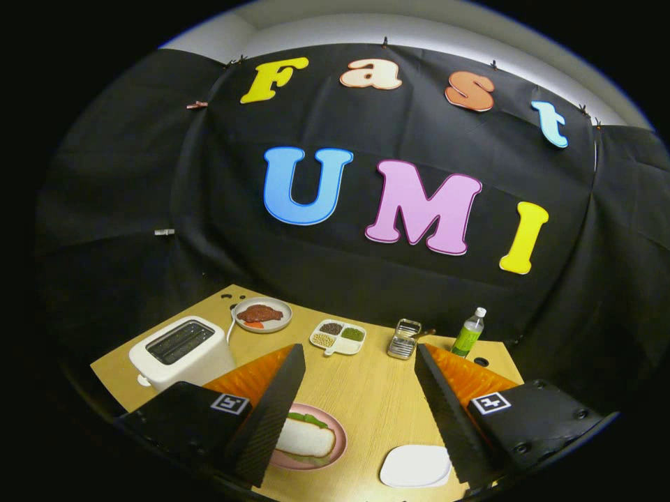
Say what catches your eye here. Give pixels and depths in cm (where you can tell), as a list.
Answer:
- green bottle [468, 333]: 52.1 cm
- wooden worktop [366, 390]: 44.5 cm
- leafy greens [307, 418]: 32.2 cm
- small metal rack [405, 338]: 57.2 cm
- white toaster [181, 350]: 30.0 cm
- white tray [417, 466]

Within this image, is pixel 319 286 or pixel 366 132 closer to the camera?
pixel 366 132

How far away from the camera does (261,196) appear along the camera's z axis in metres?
0.80

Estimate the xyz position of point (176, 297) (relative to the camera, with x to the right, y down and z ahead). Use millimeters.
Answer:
(-768, 236, 879)

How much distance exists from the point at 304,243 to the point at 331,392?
0.55 metres

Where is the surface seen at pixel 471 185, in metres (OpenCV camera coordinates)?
(0.431, -0.253, 0.617)

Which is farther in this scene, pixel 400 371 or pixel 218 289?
pixel 218 289

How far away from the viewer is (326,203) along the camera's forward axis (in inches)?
29.37

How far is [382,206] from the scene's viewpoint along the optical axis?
70.4 centimetres

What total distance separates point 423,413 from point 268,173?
95.1 cm

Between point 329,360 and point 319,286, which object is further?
point 319,286

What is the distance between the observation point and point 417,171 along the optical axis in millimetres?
654

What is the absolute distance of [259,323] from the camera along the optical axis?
0.66 meters

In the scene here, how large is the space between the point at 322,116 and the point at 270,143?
21.9 cm

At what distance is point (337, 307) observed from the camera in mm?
822

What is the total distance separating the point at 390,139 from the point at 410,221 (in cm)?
32.4

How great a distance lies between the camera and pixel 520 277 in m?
0.63

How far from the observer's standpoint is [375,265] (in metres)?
0.75
